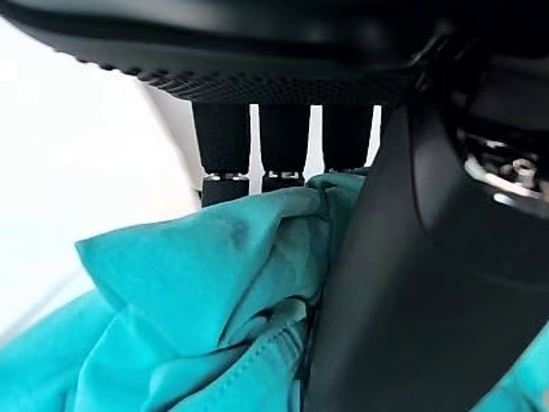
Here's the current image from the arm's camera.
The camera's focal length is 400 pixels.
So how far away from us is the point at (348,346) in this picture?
7.3 centimeters.
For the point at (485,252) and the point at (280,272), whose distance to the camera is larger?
The point at (280,272).
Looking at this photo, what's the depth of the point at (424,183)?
5.3 centimeters.
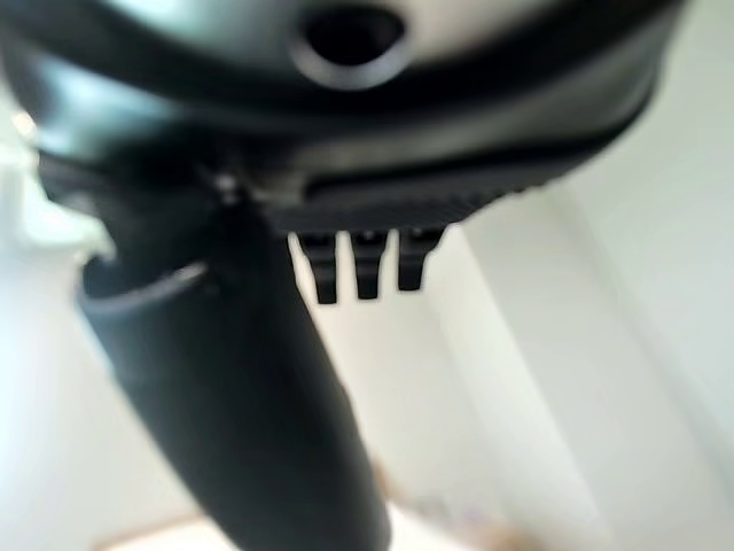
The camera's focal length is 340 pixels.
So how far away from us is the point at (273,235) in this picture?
6.3 centimeters.
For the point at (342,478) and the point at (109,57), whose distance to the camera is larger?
The point at (342,478).
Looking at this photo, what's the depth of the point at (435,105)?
5.0 centimeters.
